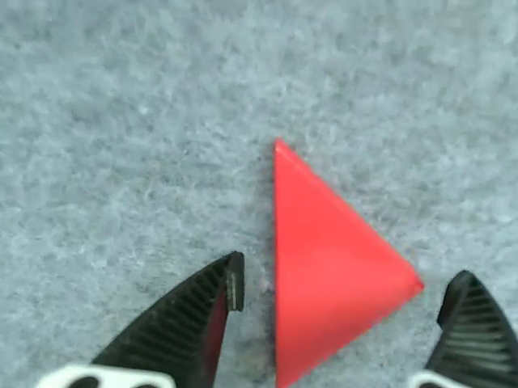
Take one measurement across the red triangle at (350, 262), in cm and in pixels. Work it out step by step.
True span: about 4.0 cm
Edge pixels: (276, 263), (406, 262)
Span in the image = sqrt((406 - 276)^2 + (263 - 262)^2) = 130 px
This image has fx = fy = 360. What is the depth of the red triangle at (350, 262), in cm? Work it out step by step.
Depth = focal length * true span / span in the image = 360 * 4.0 / 130 = 11.1 cm
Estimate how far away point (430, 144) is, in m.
0.11
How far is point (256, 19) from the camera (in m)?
0.10
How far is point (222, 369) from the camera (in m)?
0.14
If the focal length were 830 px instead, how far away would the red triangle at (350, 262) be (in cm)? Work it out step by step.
Depth = focal length * true span / span in the image = 830 * 4.0 / 130 = 25.5 cm
